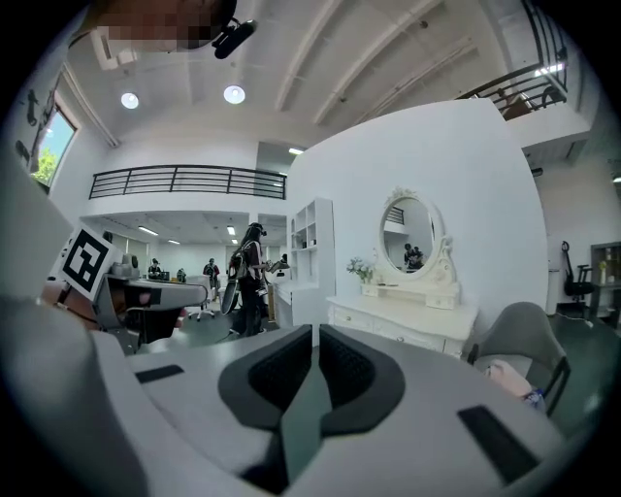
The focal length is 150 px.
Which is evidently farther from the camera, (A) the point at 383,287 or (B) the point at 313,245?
(B) the point at 313,245

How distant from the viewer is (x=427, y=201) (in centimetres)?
81.2

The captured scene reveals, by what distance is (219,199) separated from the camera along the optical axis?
3.20m

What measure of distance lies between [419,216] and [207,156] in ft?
16.32

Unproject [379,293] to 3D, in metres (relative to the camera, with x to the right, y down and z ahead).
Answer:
(0.539, 0.330, 1.074)

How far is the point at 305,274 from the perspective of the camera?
239.7cm

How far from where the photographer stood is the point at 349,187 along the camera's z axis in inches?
61.23

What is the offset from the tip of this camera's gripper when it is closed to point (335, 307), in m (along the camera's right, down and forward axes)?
(0.192, 0.379, 0.988)

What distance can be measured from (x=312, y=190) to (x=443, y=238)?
2066mm

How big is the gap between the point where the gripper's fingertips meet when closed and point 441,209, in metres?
1.10

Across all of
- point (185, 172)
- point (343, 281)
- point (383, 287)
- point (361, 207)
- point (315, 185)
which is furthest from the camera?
point (185, 172)

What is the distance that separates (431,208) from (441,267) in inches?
15.39

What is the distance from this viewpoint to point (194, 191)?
9.696 ft

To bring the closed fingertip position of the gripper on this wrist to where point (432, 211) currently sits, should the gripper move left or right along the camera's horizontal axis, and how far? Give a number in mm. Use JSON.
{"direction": "right", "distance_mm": 801}

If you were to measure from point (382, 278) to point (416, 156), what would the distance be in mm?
1002

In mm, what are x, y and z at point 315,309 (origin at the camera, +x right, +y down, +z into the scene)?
(53, 692, 1702)

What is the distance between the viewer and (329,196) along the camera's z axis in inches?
76.35

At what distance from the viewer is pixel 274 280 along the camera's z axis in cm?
273.4

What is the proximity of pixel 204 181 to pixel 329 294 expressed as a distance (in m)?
4.03

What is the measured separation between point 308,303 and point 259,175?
3.70 metres

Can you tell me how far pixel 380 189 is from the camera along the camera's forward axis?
118.2cm

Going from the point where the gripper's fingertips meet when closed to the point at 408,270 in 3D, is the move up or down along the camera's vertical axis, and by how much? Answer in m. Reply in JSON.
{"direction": "down", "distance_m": 0.087}

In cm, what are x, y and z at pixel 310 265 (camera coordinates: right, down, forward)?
(-2.4, 23.0, 243.6)

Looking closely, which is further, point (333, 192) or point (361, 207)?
point (333, 192)

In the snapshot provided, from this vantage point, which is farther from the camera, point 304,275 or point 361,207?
point 304,275

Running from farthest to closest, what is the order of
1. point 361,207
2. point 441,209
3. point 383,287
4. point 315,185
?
point 315,185
point 361,207
point 383,287
point 441,209

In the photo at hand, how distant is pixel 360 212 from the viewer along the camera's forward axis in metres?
1.42
